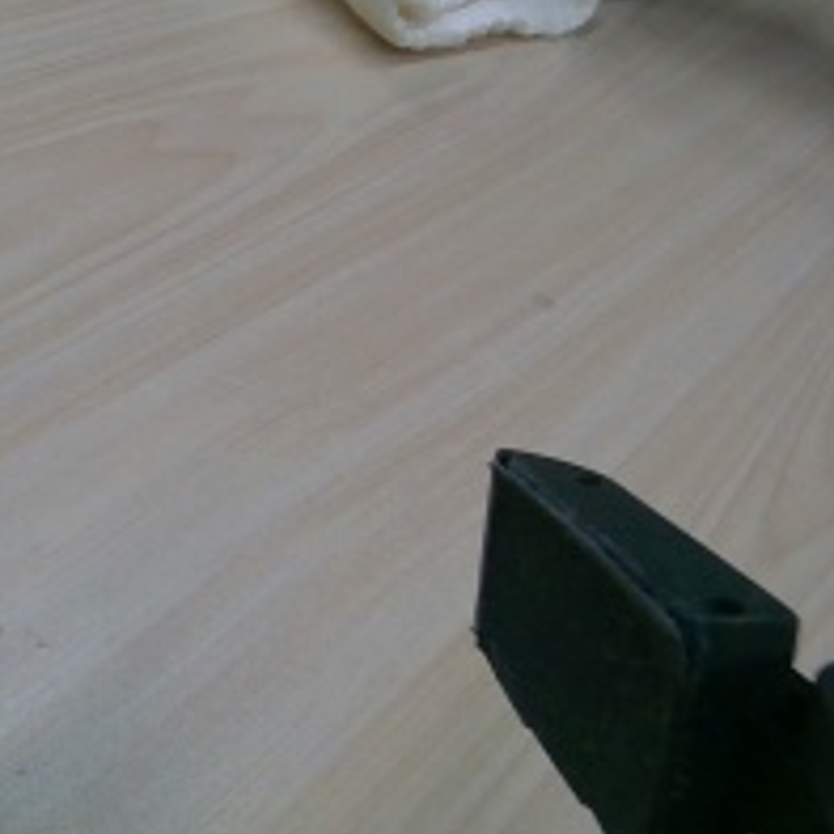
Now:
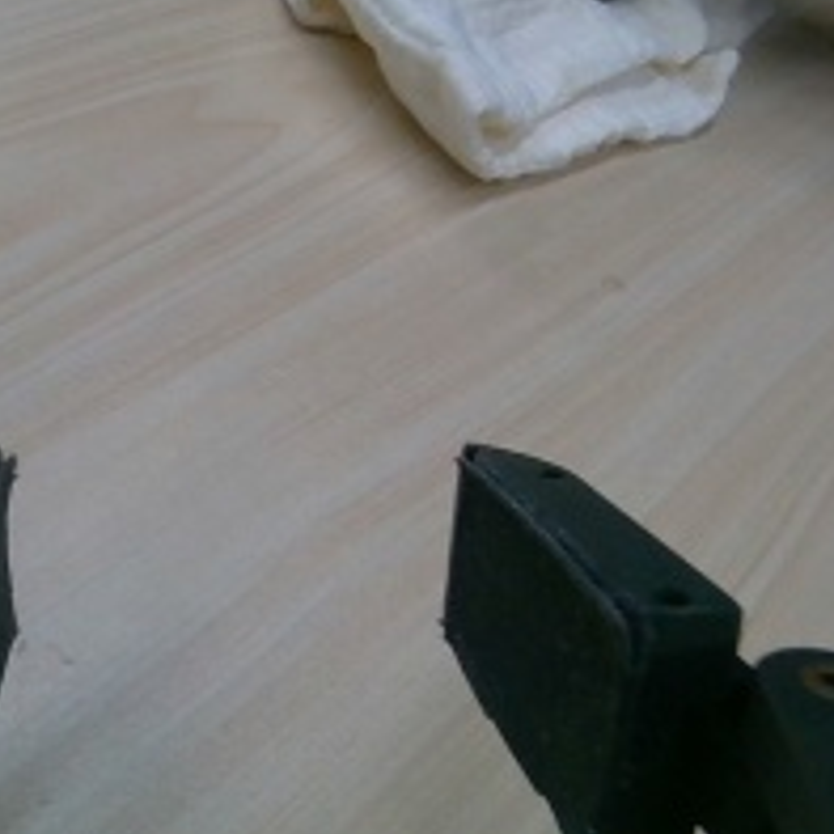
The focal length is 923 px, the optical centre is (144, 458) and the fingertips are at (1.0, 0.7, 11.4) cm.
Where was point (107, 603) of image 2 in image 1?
[79, 593]
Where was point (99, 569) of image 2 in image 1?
[70, 561]
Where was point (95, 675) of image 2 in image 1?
[68, 662]
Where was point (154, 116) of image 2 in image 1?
[116, 147]
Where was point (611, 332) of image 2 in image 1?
[541, 345]
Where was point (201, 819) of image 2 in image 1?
[183, 820]
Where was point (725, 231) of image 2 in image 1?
[644, 254]
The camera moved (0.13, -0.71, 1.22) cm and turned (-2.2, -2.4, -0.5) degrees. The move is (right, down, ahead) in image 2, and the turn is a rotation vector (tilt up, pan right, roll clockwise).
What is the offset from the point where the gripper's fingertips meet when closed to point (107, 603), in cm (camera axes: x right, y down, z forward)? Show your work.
Same point in image 1: (79, 593)
Lens distortion: small
Without the rotation = (79, 593) rotated by (2.2, 2.4, 0.5) degrees = (117, 556)
Parallax in y = 556 - 603 = -47 px
Pixels from centre = 556 - 458 = 98 px
Depth = (focal length × move down - pixels from centre × move ahead) / parallax = (923 × (-0.71) - 98 × 1.22) / (-47) = (-655.33 - 119.56) / (-47) = -774.89 / (-47) = 16.5 cm
Right of the camera = (x - centre x) × depth / focal length = (107 - 144) × 16.5 / 923 = -0.7 cm
Down from the camera = (y - centre y) × depth / focal length = (603 - 458) × 16.5 / 923 = 2.6 cm
Offset = (right, down, depth) - fingertips = (-0.7, 2.6, 16.5) - (1.0, 0.7, 11.4) = (-1.7, 1.9, 5.1) cm
Would the fingertips close on that exact spot? no
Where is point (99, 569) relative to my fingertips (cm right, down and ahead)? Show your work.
Same point in image 1: (70, 561)
Lens distortion: small
Without the rotation = (70, 561) rotated by (2.2, 2.4, 0.5) degrees = (108, 525)
Parallax in y = 525 - 569 = -44 px
Pixels from centre = 525 - 458 = 67 px
Depth = (focal length × move down - pixels from centre × move ahead) / parallax = (923 × (-0.71) - 67 × 1.22) / (-44) = (-655.33 - 81.74) / (-44) = -737.07 / (-44) = 16.8 cm
Right of the camera = (x - centre x) × depth / focal length = (99 - 144) × 16.8 / 923 = -0.8 cm
Down from the camera = (y - centre y) × depth / focal length = (569 - 458) × 16.8 / 923 = 2.0 cm
Offset = (right, down, depth) - fingertips = (-0.8, 2.0, 16.8) - (1.0, 0.7, 11.4) = (-1.8, 1.3, 5.4) cm
Would the fingertips close on that exact spot? no
